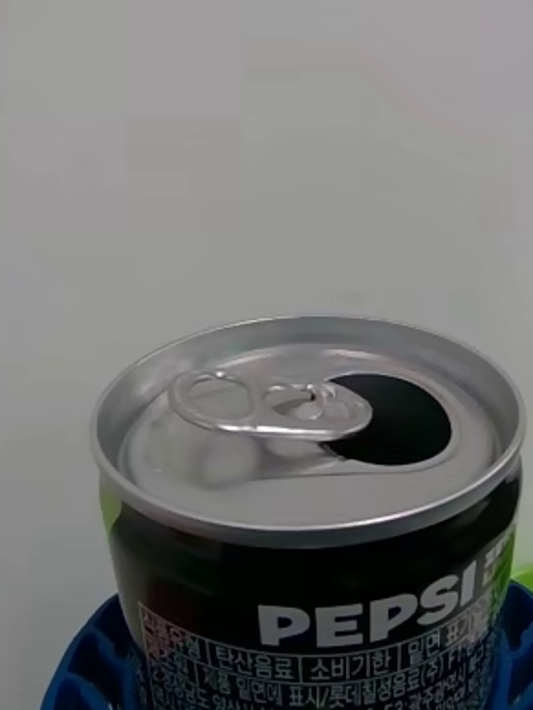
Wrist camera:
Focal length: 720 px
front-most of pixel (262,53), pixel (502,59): Pixel (262,53).
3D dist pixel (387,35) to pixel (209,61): 7.0 cm.
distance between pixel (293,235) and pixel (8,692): 18.0 cm.
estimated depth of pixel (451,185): 28.4 cm.
